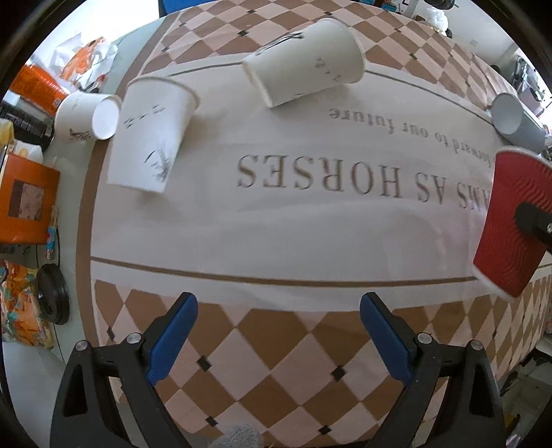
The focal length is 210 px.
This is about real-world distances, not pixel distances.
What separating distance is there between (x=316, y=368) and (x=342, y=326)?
0.149 ft

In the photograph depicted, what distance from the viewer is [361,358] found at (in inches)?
6.12

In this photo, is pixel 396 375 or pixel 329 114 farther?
pixel 329 114

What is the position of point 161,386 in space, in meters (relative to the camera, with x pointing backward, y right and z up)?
(-0.159, -0.125, -0.166)

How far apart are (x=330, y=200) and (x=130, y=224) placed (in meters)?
0.189

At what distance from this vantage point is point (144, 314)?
16.5 cm

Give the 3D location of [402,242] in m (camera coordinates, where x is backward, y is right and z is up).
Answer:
(-0.162, 0.108, -0.008)

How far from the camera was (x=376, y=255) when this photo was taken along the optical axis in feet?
0.531

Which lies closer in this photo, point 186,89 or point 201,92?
point 186,89

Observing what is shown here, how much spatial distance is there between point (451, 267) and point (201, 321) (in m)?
0.242

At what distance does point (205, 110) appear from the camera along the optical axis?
0.178 m

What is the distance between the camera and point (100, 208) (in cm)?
17.6

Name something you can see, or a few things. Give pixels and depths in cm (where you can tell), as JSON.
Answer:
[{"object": "white paper cup", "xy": [303, 81], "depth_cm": 13.6}, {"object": "black lid", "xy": [51, 298]}]

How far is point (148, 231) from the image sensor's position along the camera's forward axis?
0.171m

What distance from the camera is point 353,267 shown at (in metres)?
0.162

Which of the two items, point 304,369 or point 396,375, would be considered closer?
point 396,375

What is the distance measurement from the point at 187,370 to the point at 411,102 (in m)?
0.370

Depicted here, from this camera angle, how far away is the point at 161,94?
11.7cm
